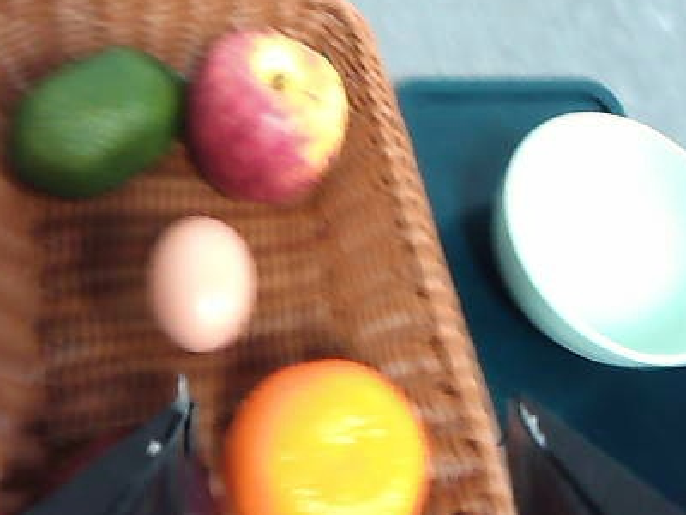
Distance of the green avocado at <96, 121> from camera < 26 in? yes
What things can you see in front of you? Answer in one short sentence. I see a wicker basket holding an avocado, a red and yellow fruit, an egg and an orange fruit, next to a pale bowl on a dark teal tray.
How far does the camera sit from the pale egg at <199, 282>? 12.6 in
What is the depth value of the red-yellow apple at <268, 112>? 13.0 in
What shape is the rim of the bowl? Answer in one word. Round
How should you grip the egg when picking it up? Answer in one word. Gently
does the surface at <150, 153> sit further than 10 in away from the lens yes
